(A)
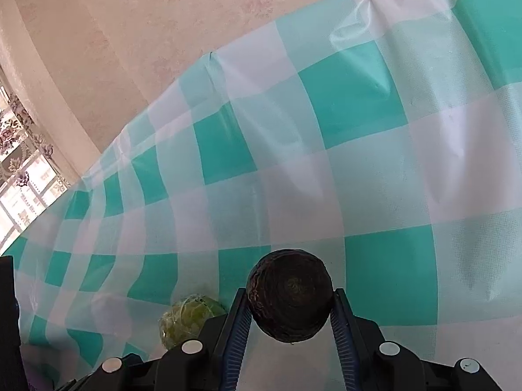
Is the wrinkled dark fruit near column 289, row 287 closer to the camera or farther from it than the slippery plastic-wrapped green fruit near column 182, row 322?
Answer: closer
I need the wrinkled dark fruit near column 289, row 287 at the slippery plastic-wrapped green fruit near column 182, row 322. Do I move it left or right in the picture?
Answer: left
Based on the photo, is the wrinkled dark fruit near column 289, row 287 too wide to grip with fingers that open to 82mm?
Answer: No.
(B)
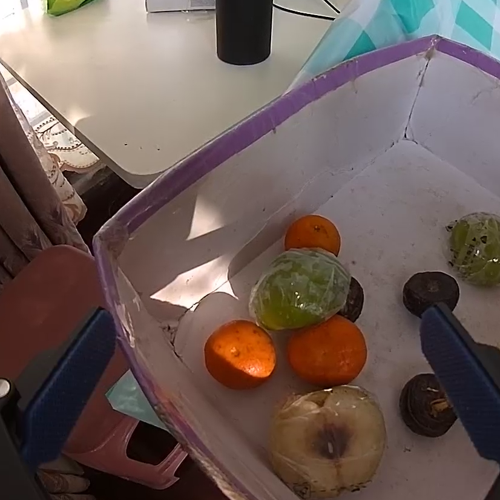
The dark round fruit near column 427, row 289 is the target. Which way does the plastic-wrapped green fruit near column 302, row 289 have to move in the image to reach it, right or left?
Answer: right
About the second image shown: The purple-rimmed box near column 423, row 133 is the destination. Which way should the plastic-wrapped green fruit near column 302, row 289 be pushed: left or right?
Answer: right
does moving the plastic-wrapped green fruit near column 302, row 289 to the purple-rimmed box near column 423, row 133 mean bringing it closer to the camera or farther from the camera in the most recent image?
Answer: farther
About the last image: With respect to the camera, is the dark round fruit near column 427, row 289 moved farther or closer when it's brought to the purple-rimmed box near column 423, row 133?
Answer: farther
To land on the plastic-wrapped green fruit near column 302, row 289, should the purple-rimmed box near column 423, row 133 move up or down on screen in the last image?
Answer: down
